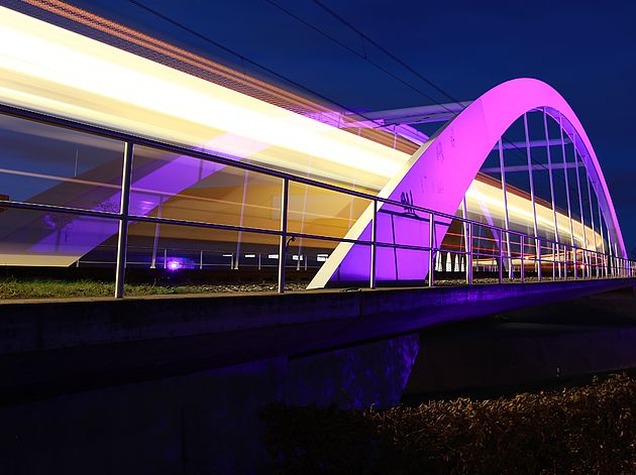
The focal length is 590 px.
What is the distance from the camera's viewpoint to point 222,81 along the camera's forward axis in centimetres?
1278

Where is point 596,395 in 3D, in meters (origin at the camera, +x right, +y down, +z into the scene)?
(2.87, 1.63, 5.95)

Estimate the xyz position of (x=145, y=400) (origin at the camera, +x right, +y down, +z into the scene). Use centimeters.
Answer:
(-143, 136, 492)

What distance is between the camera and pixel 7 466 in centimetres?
403

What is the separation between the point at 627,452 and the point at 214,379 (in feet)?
13.8

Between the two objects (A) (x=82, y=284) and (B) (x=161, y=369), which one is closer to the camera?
(B) (x=161, y=369)

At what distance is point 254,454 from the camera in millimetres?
5777

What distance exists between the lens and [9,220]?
918cm

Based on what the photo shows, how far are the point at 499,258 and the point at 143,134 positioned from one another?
735cm

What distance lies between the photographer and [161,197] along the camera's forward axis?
12371 millimetres

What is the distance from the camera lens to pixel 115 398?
471 cm

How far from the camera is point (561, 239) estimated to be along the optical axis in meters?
51.0

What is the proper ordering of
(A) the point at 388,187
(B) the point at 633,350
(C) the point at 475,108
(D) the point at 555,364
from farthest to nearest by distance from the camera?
(B) the point at 633,350, (D) the point at 555,364, (C) the point at 475,108, (A) the point at 388,187

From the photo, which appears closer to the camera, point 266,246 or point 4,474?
point 4,474

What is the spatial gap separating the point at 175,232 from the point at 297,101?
5.38 metres

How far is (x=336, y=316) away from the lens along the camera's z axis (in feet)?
19.3

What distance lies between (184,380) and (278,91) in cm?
1005

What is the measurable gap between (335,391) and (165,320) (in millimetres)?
4040

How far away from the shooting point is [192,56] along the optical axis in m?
12.5

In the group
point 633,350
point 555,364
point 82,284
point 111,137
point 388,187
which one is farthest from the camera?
point 633,350

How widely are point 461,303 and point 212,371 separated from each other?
16.1 feet

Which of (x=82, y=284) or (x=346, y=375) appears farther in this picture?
(x=346, y=375)

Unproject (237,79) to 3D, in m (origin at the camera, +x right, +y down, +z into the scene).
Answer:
(-1.75, -3.46, 13.13)
